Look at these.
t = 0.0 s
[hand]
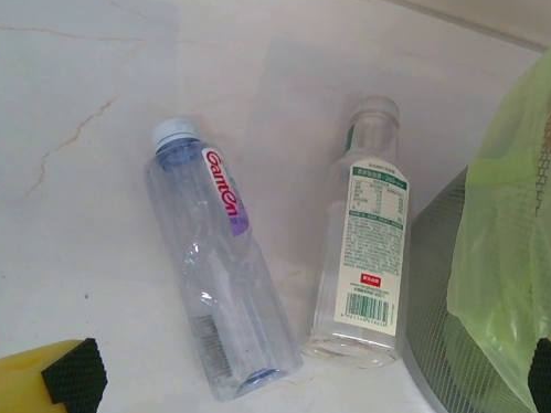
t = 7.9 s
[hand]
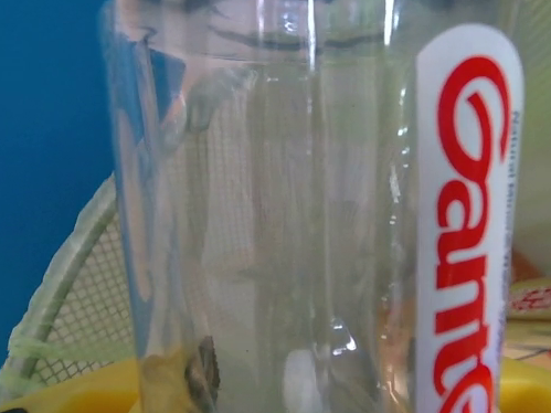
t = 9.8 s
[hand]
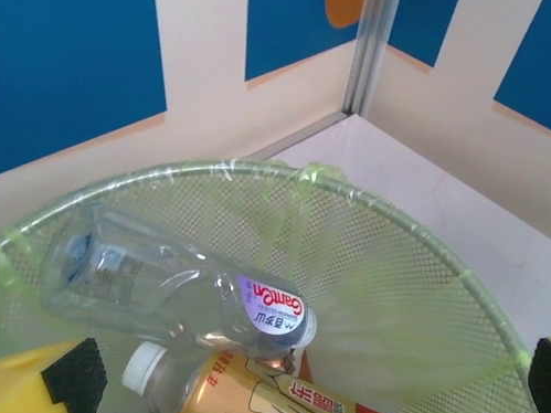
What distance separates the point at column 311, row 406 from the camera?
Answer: 268 millimetres
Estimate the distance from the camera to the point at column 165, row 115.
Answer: 546 millimetres
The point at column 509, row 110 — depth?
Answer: 626 millimetres
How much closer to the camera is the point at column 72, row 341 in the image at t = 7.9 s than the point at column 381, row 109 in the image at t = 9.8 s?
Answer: 660 millimetres
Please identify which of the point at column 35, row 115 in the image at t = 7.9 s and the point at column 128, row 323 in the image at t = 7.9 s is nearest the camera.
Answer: the point at column 128, row 323 in the image at t = 7.9 s
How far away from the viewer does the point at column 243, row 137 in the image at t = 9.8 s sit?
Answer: 675 millimetres
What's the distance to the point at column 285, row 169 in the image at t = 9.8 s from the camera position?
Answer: 262 millimetres
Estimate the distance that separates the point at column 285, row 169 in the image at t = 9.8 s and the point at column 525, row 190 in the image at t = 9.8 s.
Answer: 559 millimetres
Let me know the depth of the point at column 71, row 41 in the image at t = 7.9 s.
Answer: 357 millimetres
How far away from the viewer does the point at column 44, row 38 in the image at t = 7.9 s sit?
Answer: 342 millimetres
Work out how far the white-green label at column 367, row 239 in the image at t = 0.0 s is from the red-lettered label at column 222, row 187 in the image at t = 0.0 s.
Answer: 95 millimetres
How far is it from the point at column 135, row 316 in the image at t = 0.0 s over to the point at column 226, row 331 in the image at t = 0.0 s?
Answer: 69 millimetres
